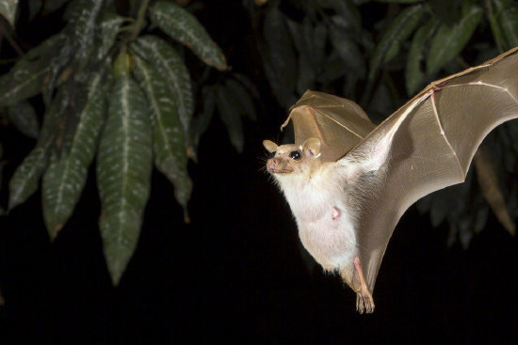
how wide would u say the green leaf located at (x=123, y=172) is roughly 5 cm
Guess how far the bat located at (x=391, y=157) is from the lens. roughly 55 cm
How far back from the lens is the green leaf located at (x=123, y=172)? roughly 95 cm
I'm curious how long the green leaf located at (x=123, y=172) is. roughly 19 cm
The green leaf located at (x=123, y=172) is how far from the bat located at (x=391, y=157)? roughly 46 cm
